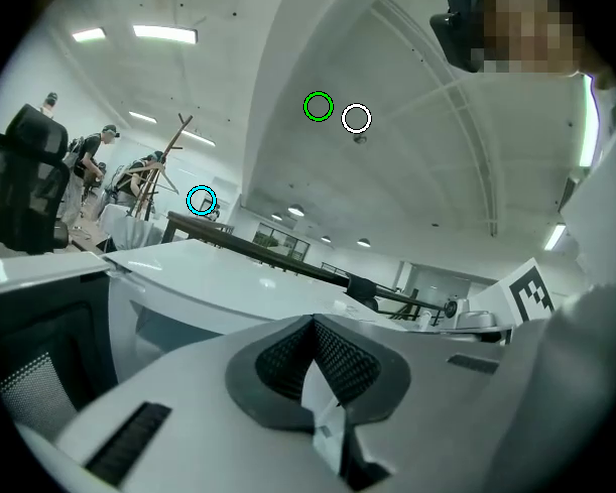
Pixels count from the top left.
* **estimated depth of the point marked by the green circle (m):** 1.8
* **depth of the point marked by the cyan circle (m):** 3.9
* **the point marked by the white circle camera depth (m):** 1.8
